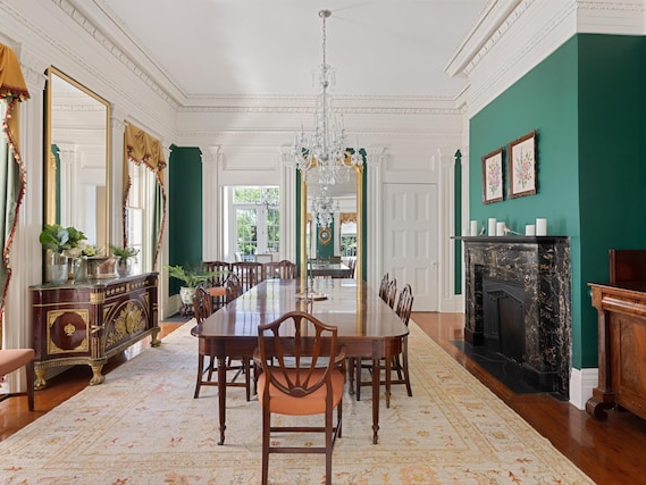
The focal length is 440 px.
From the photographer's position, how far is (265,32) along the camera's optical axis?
15.6 ft

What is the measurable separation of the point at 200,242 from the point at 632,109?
6069mm

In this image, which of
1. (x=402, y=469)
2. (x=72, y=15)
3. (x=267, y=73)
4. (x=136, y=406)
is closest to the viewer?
(x=402, y=469)

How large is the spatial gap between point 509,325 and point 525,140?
1812 millimetres

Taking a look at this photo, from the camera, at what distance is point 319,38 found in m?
4.89

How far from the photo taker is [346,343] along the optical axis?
252cm

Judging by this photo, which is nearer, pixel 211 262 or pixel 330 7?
pixel 330 7

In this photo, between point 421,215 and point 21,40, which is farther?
point 421,215

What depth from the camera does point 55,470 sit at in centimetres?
236

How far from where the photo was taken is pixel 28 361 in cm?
310

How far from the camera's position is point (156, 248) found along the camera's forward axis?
6.32m

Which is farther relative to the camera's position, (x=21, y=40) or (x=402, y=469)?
(x=21, y=40)

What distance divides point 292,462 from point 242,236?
5.92 meters

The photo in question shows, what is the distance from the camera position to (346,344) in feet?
8.26

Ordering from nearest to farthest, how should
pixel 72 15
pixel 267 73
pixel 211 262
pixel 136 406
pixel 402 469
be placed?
pixel 402 469 → pixel 136 406 → pixel 72 15 → pixel 267 73 → pixel 211 262

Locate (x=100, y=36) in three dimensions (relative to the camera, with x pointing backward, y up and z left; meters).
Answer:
(-4.55, 2.14, 2.32)

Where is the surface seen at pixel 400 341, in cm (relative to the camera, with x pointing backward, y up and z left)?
(-255, -58, -45)

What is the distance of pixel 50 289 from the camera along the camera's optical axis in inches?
143

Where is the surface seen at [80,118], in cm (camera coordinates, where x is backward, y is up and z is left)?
(-430, 122, 239)

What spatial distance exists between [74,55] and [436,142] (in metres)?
5.35

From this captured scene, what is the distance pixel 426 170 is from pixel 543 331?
420 centimetres

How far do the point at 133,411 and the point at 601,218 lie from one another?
12.4ft

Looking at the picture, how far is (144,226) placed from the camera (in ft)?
20.5
